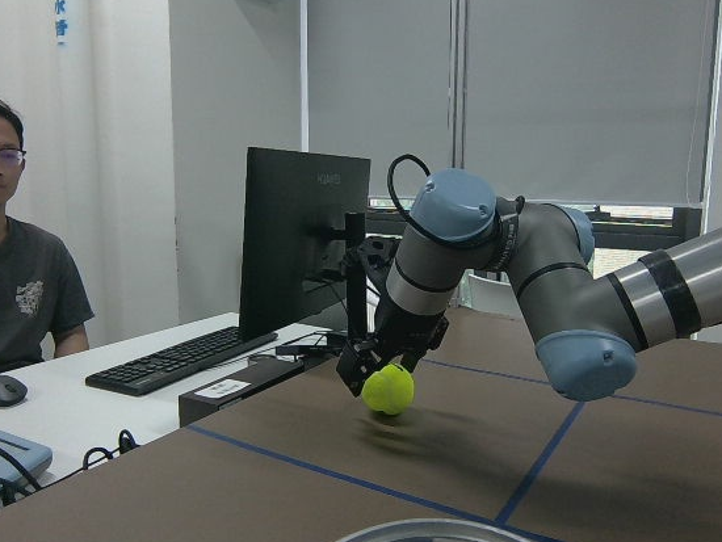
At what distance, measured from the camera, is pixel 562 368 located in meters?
0.519

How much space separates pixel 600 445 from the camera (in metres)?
0.703

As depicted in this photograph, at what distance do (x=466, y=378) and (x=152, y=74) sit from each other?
184.8 centimetres

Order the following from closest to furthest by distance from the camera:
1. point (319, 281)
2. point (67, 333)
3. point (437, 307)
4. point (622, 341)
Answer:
point (622, 341), point (437, 307), point (319, 281), point (67, 333)

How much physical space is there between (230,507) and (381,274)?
0.296 m

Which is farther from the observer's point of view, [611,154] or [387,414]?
[611,154]

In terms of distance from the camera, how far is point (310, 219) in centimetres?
115.2

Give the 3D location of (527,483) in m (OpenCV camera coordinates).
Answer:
(0.170, 0.217, 0.618)

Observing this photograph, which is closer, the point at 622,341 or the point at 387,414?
the point at 622,341

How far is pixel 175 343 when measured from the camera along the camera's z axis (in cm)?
144.7

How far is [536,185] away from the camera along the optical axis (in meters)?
2.447

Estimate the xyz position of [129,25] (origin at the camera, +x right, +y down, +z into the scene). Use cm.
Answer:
(-85.4, -90.7, 227.6)

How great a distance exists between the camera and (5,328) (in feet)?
4.902

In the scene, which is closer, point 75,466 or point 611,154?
point 75,466

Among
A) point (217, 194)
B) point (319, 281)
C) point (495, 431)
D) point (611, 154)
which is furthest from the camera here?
point (217, 194)

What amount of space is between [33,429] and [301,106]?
2214mm

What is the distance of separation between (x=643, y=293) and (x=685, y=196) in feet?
6.437

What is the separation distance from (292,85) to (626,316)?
8.418 ft

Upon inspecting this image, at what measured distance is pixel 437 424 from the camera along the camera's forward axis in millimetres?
761

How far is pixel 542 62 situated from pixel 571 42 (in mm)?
125

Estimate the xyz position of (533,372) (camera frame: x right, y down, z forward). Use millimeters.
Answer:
(274, 161, 959)

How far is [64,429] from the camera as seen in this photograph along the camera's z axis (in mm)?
974

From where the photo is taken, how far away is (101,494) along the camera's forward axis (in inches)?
23.48
